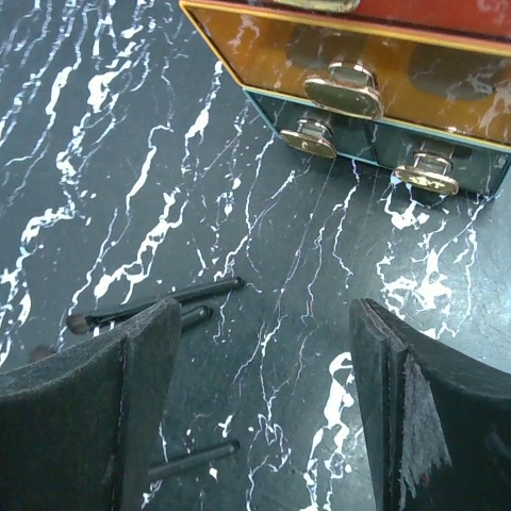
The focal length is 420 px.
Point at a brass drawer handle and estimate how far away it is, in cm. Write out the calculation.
Position in the image: (348, 93)
Endpoints: (306, 80), (380, 95)
Apparent size = sqrt((380 - 306)**2 + (95 - 80)**2) = 76 px
Real size ~ 3.4 cm
Distance = focal length * real size / apparent size = 420 * 3.4 / 76 = 18.8 cm
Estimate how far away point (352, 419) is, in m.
0.277
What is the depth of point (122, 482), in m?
0.093
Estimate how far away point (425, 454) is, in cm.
7.6
